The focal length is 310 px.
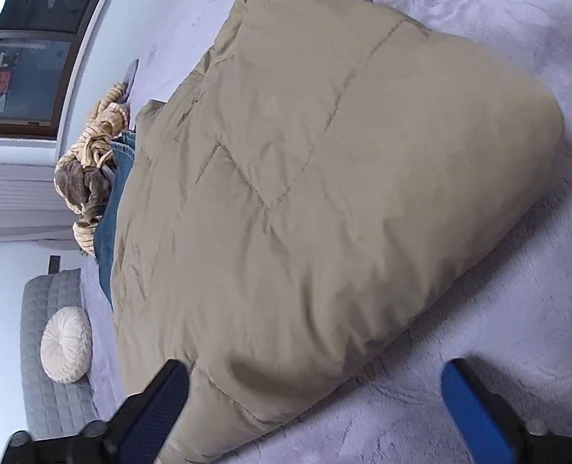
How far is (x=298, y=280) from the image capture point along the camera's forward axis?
0.107 metres

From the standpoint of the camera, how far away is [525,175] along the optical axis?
0.212ft

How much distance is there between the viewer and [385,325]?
96 mm

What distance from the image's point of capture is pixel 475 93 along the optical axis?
0.218ft

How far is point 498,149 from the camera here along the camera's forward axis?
0.213ft

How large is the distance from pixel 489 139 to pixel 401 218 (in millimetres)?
33

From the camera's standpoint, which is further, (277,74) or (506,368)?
(277,74)

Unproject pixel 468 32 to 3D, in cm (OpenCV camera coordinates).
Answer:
(8.0, -9.8, 10.6)

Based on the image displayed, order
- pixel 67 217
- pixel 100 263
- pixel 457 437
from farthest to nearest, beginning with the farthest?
pixel 67 217
pixel 100 263
pixel 457 437

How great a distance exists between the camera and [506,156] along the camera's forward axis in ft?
0.211

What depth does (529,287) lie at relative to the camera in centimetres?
8.4

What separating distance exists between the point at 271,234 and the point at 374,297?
4.8 cm

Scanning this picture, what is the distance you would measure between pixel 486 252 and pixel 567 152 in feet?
0.176

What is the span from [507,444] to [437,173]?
74 millimetres

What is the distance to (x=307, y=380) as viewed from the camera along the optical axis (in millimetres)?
112

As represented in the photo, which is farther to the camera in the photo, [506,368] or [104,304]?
[104,304]

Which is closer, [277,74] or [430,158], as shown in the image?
[430,158]

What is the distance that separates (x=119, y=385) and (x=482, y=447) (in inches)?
35.41

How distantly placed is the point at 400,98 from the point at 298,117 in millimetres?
44

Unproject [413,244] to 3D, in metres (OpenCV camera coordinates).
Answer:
(0.035, 0.003, 0.083)

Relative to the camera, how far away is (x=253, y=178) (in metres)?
0.132

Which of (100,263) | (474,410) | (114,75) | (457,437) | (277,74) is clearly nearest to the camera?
(474,410)

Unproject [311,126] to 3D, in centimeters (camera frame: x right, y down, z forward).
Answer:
(0.9, -3.9, 11.1)
